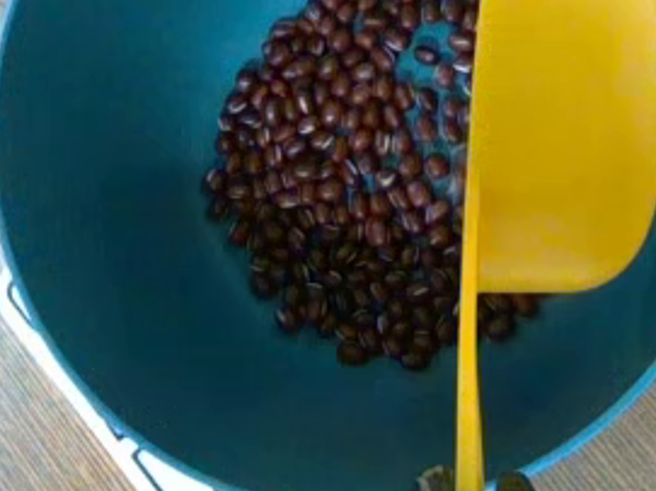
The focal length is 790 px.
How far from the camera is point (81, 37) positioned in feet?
0.68

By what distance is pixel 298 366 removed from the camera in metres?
0.22

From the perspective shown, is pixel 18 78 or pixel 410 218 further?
pixel 410 218

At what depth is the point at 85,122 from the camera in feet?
0.69

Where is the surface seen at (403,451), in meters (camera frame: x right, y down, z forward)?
(0.018, 0.048, 0.186)

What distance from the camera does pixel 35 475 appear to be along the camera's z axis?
0.31 metres

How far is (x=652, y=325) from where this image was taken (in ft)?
0.51

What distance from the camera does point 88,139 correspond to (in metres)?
0.21

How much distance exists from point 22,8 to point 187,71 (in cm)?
4.8

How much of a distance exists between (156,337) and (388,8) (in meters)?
0.11

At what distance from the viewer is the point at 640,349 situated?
6.05 inches

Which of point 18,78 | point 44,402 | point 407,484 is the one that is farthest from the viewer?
point 44,402

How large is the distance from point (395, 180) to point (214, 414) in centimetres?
7.9

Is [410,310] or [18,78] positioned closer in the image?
[18,78]

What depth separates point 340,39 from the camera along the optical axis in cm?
23.0

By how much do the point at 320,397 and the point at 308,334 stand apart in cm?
2.4

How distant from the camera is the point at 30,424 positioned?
12.29 inches

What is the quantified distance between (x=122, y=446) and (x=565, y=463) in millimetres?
147

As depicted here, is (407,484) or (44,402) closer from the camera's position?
(407,484)

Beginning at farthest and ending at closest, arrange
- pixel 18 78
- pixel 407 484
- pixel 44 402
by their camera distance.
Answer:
pixel 44 402
pixel 18 78
pixel 407 484

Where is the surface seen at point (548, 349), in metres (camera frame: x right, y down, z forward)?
(0.058, 0.028, 0.202)

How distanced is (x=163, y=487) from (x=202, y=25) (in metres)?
0.15

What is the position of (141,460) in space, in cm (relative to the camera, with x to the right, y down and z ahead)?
(-5.9, 7.1, 27.8)
